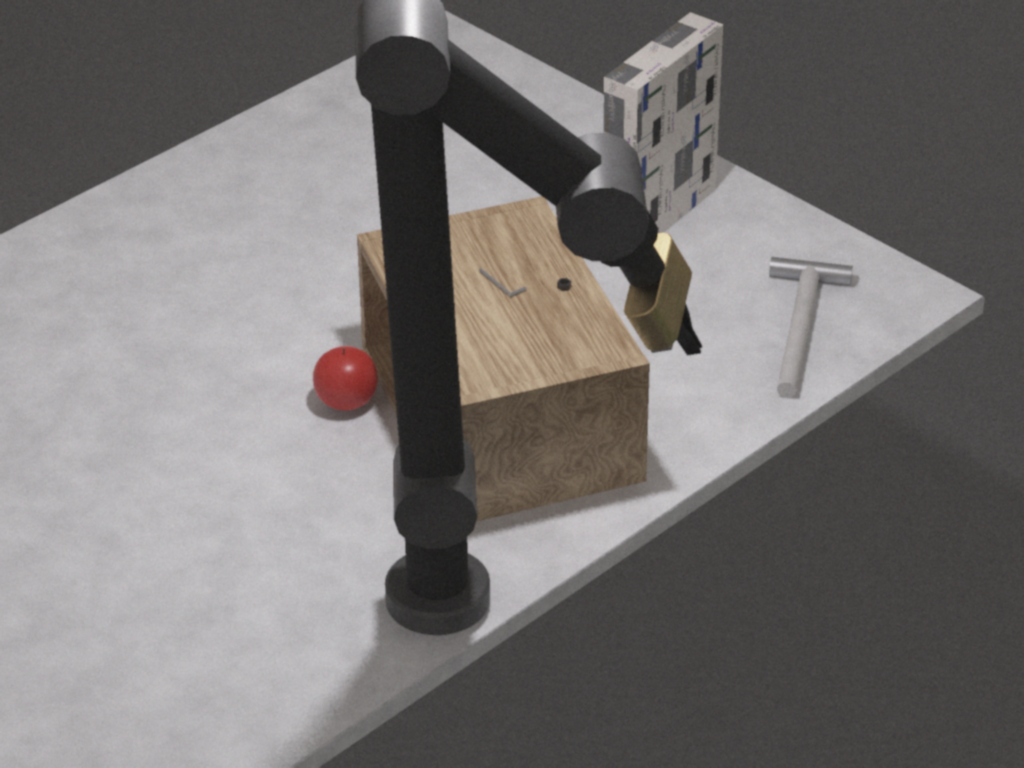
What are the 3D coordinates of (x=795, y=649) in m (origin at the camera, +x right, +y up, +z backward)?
(0.442, -0.414, -4.374)

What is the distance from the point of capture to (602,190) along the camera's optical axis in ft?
9.372

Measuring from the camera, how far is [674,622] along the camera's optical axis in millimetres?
4423

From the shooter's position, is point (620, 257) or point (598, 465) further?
point (598, 465)

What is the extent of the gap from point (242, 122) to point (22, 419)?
2.371 ft

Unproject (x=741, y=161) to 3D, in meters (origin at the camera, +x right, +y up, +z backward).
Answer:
(0.445, 0.431, -5.438)

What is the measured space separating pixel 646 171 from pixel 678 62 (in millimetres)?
153

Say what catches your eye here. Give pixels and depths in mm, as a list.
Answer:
- box [671, 115]: 3768 mm
- hex key [500, 286]: 3466 mm

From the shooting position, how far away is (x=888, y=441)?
4.770 metres

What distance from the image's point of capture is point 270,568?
3.345m

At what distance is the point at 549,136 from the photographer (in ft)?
9.380

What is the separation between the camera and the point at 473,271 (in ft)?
11.478

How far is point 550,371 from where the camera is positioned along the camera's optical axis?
334.0 cm

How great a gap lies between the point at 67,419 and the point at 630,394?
0.735m

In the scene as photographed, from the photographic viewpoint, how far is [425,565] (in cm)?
321.7

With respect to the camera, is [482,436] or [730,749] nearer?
[482,436]

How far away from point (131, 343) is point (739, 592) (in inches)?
48.41

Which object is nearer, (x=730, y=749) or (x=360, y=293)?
(x=360, y=293)
